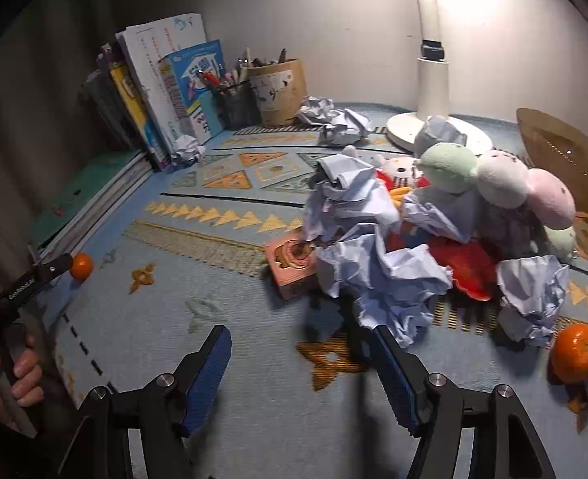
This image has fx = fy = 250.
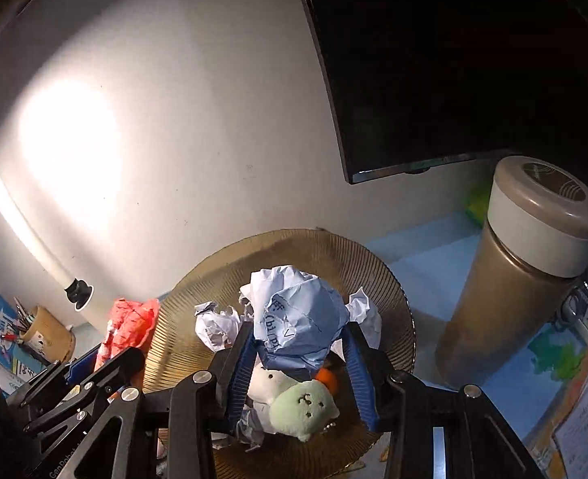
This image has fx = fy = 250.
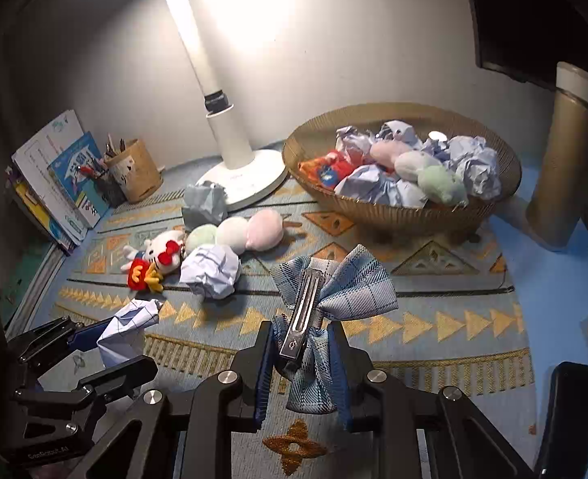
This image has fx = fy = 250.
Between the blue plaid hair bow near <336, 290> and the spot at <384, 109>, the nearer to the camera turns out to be the blue plaid hair bow near <336, 290>.
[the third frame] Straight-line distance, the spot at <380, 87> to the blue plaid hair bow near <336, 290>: 35.0 cm.
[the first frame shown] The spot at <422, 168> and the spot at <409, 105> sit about 32.2 cm from each other.
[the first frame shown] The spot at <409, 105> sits 36.6 cm from the camera.
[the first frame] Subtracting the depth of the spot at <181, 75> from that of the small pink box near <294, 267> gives -19.4 cm.
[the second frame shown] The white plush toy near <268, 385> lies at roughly 16.8 cm from the camera.
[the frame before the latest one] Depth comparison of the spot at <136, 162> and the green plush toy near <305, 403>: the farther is the spot at <136, 162>.
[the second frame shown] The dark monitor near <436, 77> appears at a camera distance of 11.9 cm.
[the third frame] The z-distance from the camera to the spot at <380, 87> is 32.3 cm.
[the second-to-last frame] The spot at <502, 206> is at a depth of 8.5 cm.
